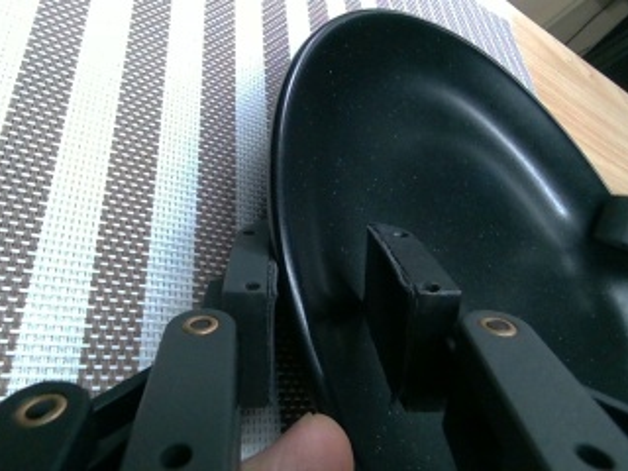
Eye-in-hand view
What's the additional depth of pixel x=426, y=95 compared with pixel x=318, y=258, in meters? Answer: About 0.086 metres further away.
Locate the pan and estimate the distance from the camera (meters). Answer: x=458, y=167, 0.196 metres
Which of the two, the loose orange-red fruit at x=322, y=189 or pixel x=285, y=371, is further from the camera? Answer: I'd need a view that shows the loose orange-red fruit, and this one doesn't.
